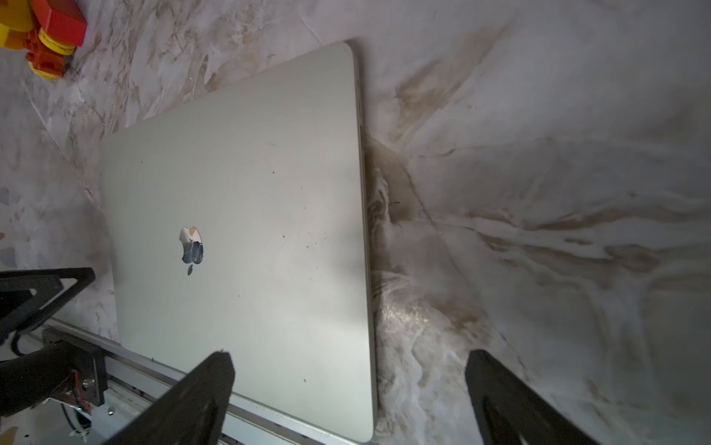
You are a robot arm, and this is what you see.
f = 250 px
**How far left/right must the TCP travel to sit in line with the apple logo, in centimeters? No need to be exact. Use signs: + is right.**
-14

**What is the projected distance from the fingertips to the laptop along the approach direction, in centimeters? No need to be exact.**
11

**Could you estimate how far the apple logo is from the camera, in centimeters? No need to be exact.**
22

**How much do I need to move up or down, in my own frame, to center the gripper on the laptop, in centimeters? No need to be exact. Use signs: + is down.**
-2

